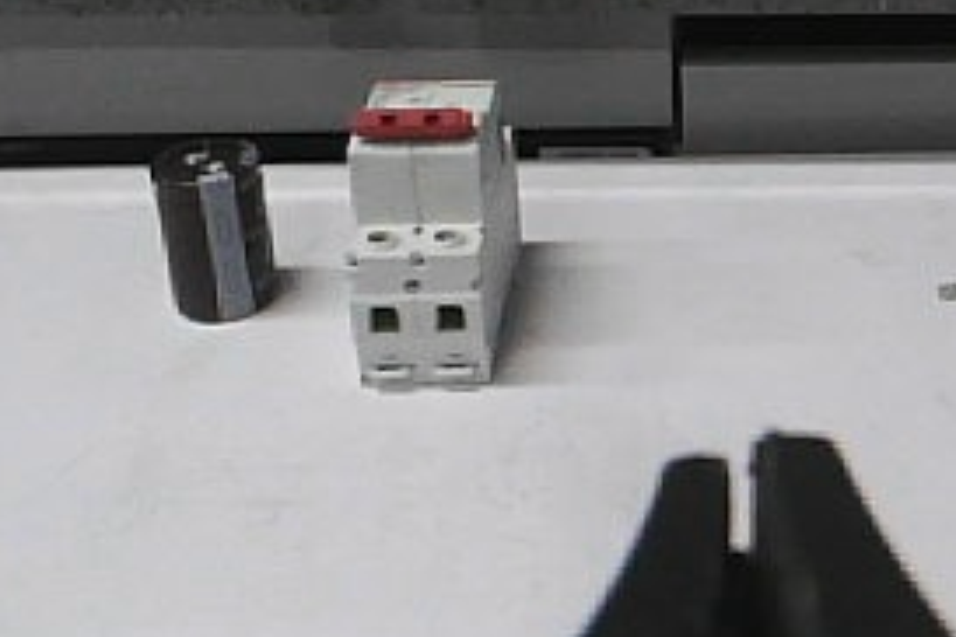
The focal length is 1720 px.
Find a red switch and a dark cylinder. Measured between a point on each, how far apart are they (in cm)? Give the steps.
Red switch: at (428, 236), depth ≈ 44.5 cm
Dark cylinder: at (215, 229), depth ≈ 47.6 cm
Gap in the image plane ≈ 6.4 cm
Depth gap = 47.6 − 44.5 = 3.1 cm
Straight-line distance = √(gap in the image plane² + depth gap²) = √(6.4² + 3.1²) = 7.1 cm
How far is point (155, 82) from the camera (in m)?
0.579
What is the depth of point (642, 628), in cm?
8.8
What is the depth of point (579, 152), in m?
0.581
